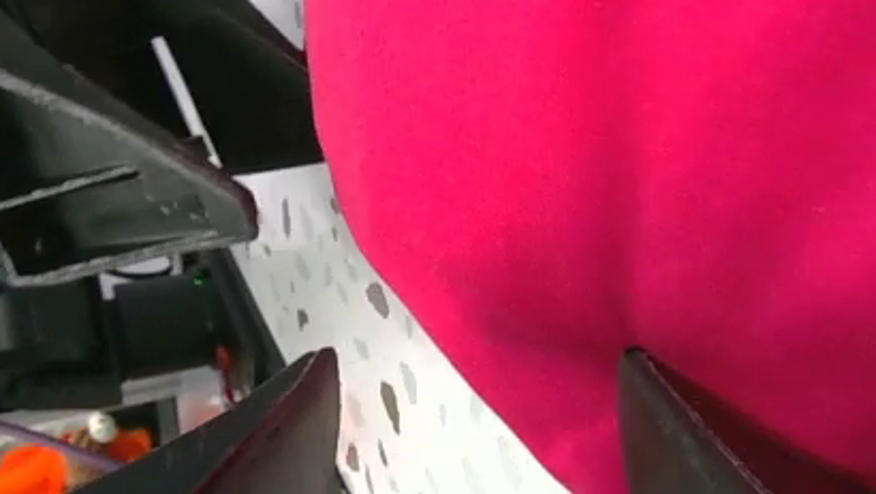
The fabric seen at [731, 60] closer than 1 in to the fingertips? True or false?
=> false
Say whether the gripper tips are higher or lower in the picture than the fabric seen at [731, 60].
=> lower
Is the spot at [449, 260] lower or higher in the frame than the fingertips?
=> higher
